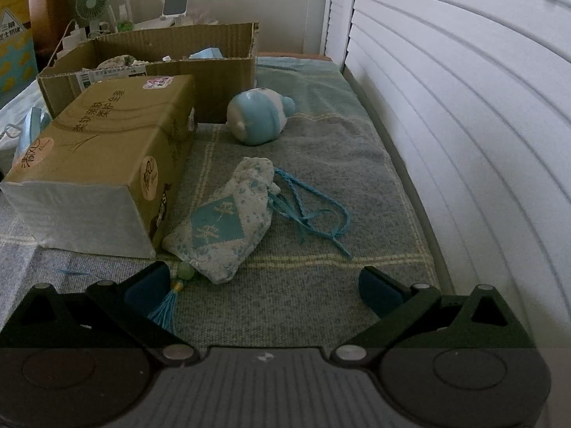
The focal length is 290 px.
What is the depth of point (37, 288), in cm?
6.8
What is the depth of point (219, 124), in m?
0.26
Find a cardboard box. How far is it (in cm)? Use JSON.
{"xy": [95, 184], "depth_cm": 11.7}
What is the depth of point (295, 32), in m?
0.85
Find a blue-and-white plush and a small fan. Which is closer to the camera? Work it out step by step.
Blue-and-white plush: pixel (259, 113), depth: about 20.9 cm
Small fan: pixel (90, 3), depth: about 55.1 cm
Compare the depths: 20.9 < 55.1
Closer: blue-and-white plush
